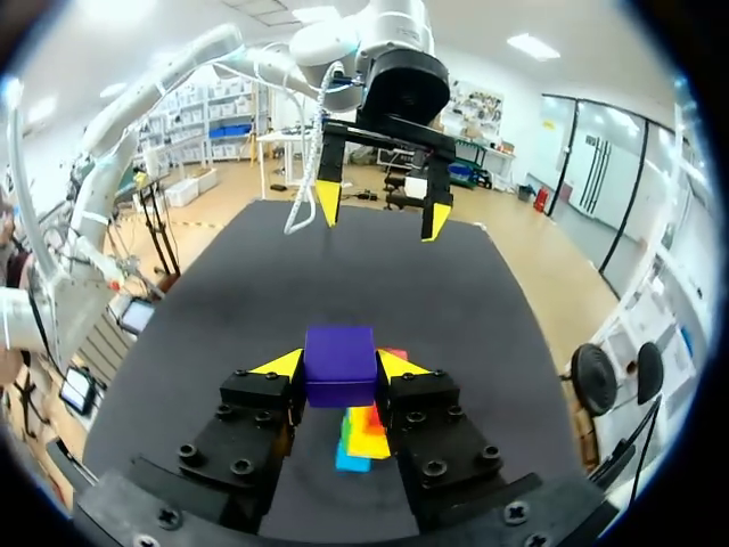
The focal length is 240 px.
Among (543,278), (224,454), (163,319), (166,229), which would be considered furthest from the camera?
(166,229)

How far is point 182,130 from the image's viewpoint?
3529 millimetres

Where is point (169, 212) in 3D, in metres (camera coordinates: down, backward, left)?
(-0.629, -2.246, 2.143)

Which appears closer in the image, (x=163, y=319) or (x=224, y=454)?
(x=224, y=454)

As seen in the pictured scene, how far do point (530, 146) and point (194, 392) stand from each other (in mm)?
5409

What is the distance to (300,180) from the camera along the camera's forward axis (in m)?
2.929

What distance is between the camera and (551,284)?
165.4 cm

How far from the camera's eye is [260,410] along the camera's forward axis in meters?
0.063

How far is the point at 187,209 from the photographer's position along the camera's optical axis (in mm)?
2309

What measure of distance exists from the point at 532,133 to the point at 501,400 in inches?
203.83

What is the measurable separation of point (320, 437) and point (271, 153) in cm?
424.1

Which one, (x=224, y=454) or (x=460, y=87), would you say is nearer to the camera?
(x=224, y=454)

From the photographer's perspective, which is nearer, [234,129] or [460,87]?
[460,87]

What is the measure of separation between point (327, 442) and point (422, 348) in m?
0.177

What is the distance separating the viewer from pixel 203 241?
1823 mm

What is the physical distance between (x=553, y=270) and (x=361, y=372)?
2.732 m

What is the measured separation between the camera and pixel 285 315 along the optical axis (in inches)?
13.38

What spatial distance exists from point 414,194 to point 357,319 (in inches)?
91.27

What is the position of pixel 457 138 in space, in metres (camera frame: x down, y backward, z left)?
(-2.086, -3.281, -1.788)

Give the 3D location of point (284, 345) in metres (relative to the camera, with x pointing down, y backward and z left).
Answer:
(0.107, -0.299, 0.085)

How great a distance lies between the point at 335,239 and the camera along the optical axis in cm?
50.5

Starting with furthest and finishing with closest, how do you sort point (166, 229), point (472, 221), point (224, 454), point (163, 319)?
point (472, 221) > point (166, 229) > point (163, 319) > point (224, 454)

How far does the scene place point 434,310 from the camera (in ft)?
1.198
